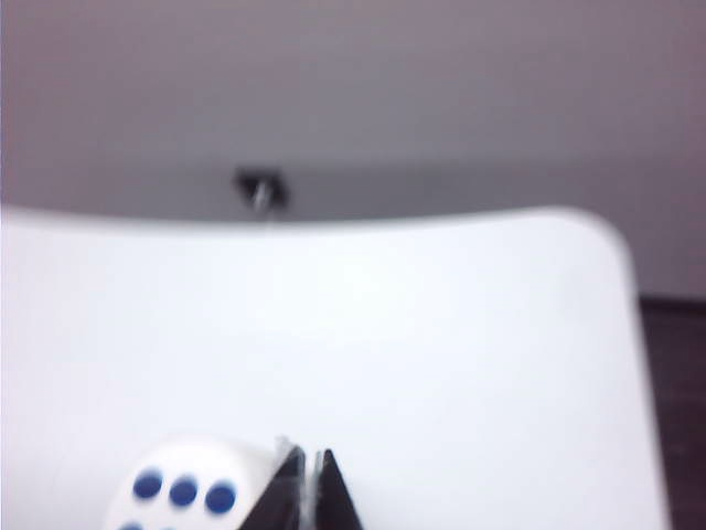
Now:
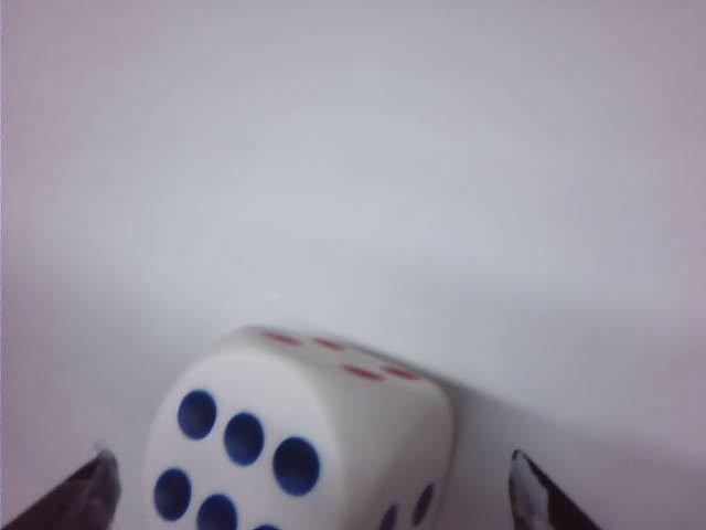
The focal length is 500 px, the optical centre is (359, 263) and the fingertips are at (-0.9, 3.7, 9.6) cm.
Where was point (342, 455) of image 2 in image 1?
[250, 482]
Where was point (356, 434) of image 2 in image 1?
[257, 472]
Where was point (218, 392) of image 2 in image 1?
[164, 465]
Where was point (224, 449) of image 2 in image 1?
[169, 499]
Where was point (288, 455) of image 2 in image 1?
[215, 492]
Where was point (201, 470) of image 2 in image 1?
[151, 517]
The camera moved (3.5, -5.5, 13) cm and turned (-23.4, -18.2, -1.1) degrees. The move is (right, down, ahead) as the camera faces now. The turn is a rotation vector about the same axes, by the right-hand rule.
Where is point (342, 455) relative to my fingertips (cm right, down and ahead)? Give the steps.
Same point in image 1: (250, 482)
Lens distortion: small
With the camera's turn undone = (250, 482) rotated by (23.4, 18.2, 1.1) degrees = (413, 262)
Disparity in y = 262 - 455 = -193 px
Pixels from centre = 262 - 263 = -1 px
Depth = (focal length * move down - pixels from centre * move ahead) / disparity = (500 * (-5.5) - (-1) * 13) / (-193) = (-2750 - (-13)) / (-193) = -2737 / (-193) = 14.2 cm
Right of the camera = (x - centre x) * depth / focal length = (342 - 359) * 14.2 / 500 = -0.5 cm
Down from the camera = (y - centre y) * depth / focal length = (455 - 263) * 14.2 / 500 = 5.5 cm
From the fingertips = (right, down, depth) - fingertips = (-0.5, 5.5, 14.2) - (-0.9, 3.7, 9.6) = (0.4, 1.8, 4.6) cm
If I closed now, would that point be between the fingertips? no
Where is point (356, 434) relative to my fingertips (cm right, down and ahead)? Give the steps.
Same point in image 1: (257, 472)
Lens distortion: small
With the camera's turn undone = (257, 472) rotated by (23.4, 18.2, 1.1) degrees = (419, 254)
Disparity in y = 254 - 434 = -180 px
Pixels from centre = 254 - 263 = -9 px
Depth = (focal length * move down - pixels from centre * move ahead) / disparity = (500 * (-5.5) - (-9) * 13) / (-180) = (-2750 - (-117)) / (-180) = -2633 / (-180) = 14.6 cm
Right of the camera = (x - centre x) * depth / focal length = (356 - 359) * 14.6 / 500 = -0.1 cm
Down from the camera = (y - centre y) * depth / focal length = (434 - 263) * 14.6 / 500 = 5.0 cm
From the fingertips = (right, down, depth) - fingertips = (-0.1, 5.0, 14.6) - (-0.9, 3.7, 9.6) = (0.8, 1.3, 5.0) cm
If I closed now, would that point be between the fingertips? no
